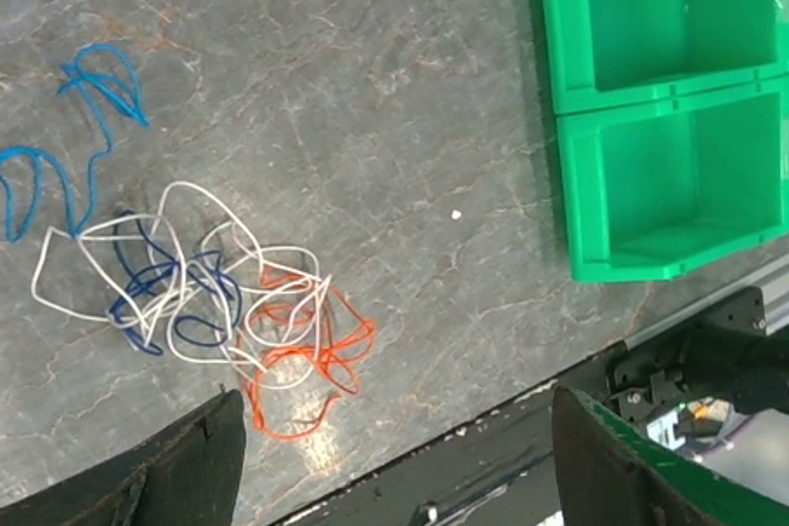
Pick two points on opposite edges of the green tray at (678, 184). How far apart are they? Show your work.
Physical span ≈ 12.1 cm
Opposite edges: (713, 92), (747, 248)
Apparent span = √((747 - 713)² + (248 - 92)²) = 160 px
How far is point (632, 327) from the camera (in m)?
0.580
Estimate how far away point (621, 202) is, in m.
0.547
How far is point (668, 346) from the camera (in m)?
0.589
